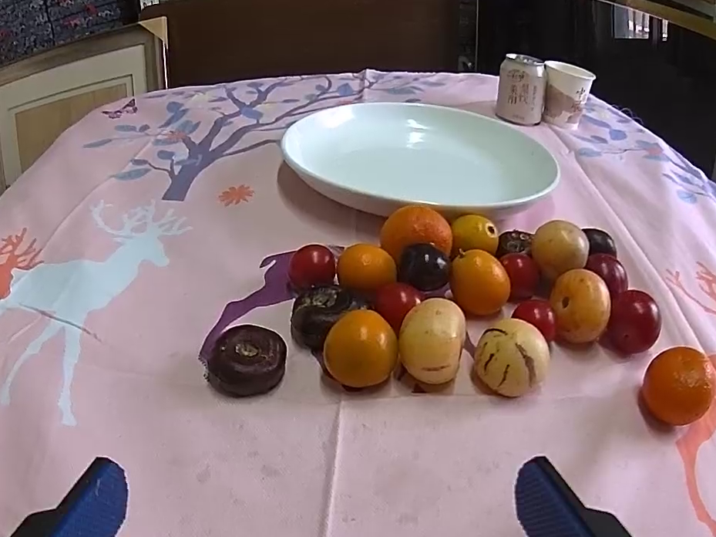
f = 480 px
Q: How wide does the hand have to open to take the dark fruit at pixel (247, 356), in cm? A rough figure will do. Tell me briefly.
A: Approximately 4 cm.
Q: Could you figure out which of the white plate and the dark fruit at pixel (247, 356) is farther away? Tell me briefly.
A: The white plate is further.
